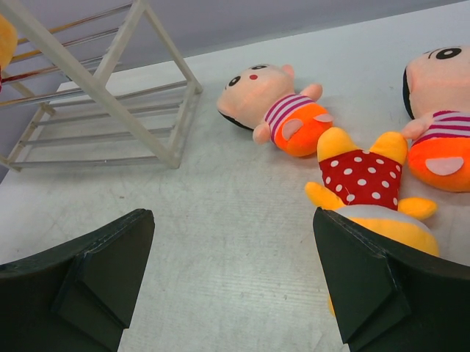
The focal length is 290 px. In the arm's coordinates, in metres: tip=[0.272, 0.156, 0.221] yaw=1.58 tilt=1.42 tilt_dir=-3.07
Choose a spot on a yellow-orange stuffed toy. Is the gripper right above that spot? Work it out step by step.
Yellow-orange stuffed toy: at (361, 179)
Spot straight below the gripper: (305, 286)
Offset right in the picture ≈ 0.081 m
Offset up in the picture ≈ 0.091 m
Picture right, in the arm's axes = (cos(yaw), sin(yaw)) = (cos(1.58), sin(1.58)) = (-0.009, 1.000)
Picture up, in the arm's axes = (-sin(yaw), cos(yaw)) = (-1.000, -0.009)
Move = offset right * picture right + offset up * picture up = 0.081 * (-0.009, 1.000) + 0.091 * (-1.000, -0.009) = (-0.092, 0.080) m
New position = tip + move = (0.272, 0.156) + (-0.092, 0.080) = (0.180, 0.236) m
Distance to move = sqrt((-0.092)^2 + 0.080^2) = 0.122 m
Lined up (within 0.02 m)? 0.122 >= 0.02, so no
